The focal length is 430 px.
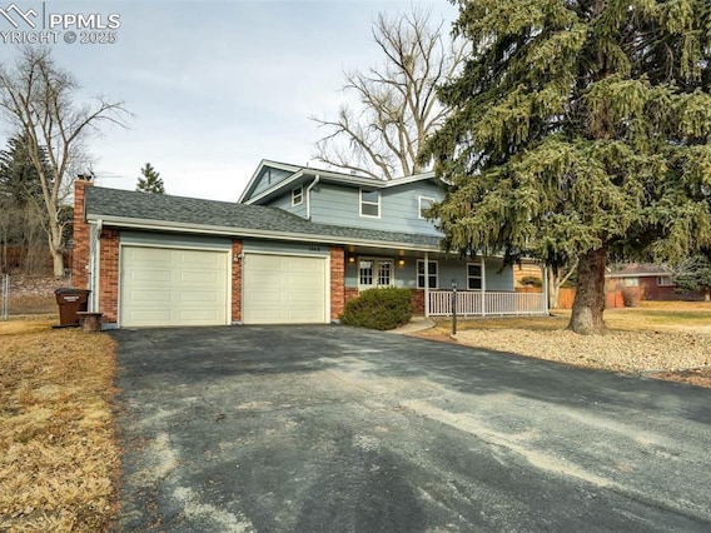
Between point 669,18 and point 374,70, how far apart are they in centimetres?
2193

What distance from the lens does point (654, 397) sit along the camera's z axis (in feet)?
15.5

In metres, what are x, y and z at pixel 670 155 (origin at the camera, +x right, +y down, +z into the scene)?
(6.06, -2.13, 8.09)

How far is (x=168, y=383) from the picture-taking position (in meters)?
5.07

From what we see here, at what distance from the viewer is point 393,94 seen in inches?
1108

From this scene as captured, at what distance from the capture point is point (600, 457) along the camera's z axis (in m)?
3.01

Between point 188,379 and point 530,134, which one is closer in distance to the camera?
point 188,379

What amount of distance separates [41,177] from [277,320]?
21204 millimetres

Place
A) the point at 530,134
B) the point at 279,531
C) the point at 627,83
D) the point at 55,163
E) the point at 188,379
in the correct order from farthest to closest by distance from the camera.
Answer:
1. the point at 55,163
2. the point at 530,134
3. the point at 627,83
4. the point at 188,379
5. the point at 279,531

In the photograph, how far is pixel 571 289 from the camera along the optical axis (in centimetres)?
2771

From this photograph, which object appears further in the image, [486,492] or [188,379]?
[188,379]

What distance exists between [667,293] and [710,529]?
38657 millimetres

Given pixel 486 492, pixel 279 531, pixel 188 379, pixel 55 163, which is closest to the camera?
pixel 279 531

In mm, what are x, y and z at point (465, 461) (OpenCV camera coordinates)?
(756, 1342, 2930)

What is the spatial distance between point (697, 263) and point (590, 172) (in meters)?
27.5

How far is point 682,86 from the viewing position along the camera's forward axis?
9103mm

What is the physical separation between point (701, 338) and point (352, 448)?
10.7 meters

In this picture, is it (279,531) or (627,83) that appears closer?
(279,531)

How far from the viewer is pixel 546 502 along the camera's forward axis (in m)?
2.36

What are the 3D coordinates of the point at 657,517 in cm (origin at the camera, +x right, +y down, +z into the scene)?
(159, 132, 222)

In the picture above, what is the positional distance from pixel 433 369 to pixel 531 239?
4.42 meters

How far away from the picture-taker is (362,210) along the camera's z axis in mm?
16014

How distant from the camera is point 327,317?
13326 millimetres
